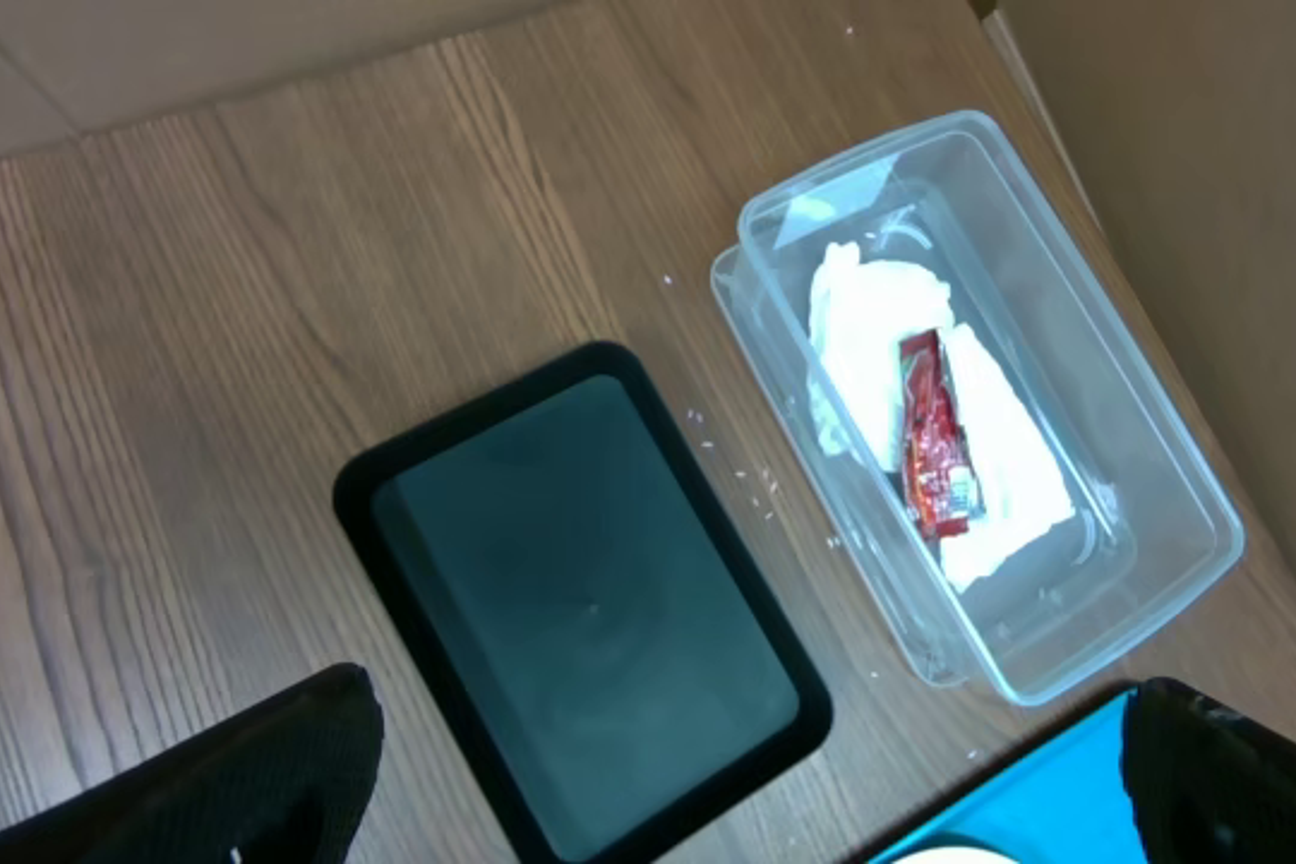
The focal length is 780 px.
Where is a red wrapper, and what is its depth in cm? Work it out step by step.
Position in the image: (942, 495)
Edges: (902, 344), (953, 534)
Size in the image = √((953 - 902)² + (534 - 344)²) = 197 px
True size ≈ 12.8 cm
Distance from the camera = focal length × true size / size in the image = 780 × 12.8 / 197 = 50.7 cm
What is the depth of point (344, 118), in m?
0.497
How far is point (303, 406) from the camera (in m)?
0.456
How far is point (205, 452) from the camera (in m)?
0.440
